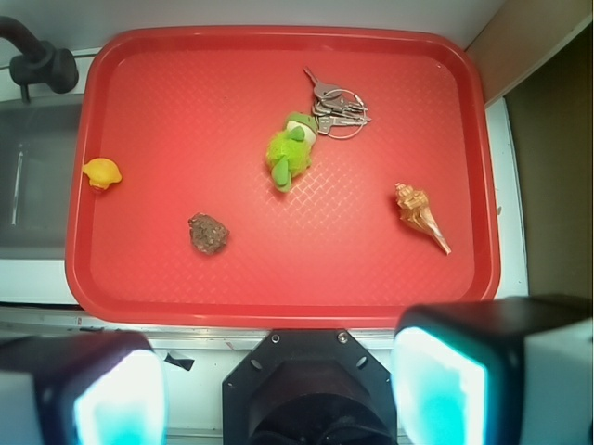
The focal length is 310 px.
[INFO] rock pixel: [208, 234]
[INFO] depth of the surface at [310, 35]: 31.1 cm
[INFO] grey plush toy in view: nope
